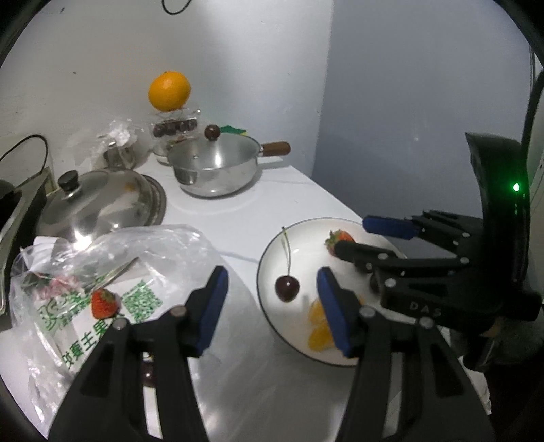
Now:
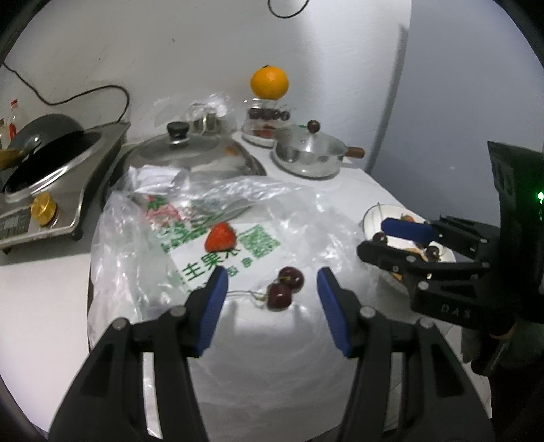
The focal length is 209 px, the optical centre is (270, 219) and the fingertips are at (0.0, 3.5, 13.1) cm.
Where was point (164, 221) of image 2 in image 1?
[59, 293]
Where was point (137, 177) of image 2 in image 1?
[30, 255]
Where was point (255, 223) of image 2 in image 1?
[139, 279]
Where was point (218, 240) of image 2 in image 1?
[99, 309]
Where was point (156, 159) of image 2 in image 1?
[59, 219]
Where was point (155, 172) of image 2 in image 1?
[40, 247]
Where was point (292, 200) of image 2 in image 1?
[169, 246]
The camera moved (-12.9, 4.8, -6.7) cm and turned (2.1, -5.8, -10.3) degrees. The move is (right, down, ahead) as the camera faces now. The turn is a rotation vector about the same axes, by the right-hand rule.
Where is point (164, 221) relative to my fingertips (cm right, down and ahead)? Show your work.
In image 1: (59, 293)
Lens distortion: too large to triangulate
Depth by eye ~ 23.8 cm
Right of the camera ~ -13.4 cm
Down from the camera ~ 0.2 cm
Offset = (right, down, depth) - fingertips = (-13.4, 0.2, 23.8) - (0.0, 3.5, 13.1) = (-13.4, -3.3, 10.7) cm
Between the fingers? no
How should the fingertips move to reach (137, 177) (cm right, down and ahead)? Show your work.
In image 1: (30, 255)
Lens distortion: too large to triangulate
Depth by eye ~ 21.0 cm
Right of the camera ~ -15.9 cm
Down from the camera ~ -5.0 cm
Offset = (right, down, depth) - fingertips = (-15.9, -5.0, 21.0) - (0.0, 3.5, 13.1) = (-15.9, -8.5, 7.9) cm
Between the fingers? no
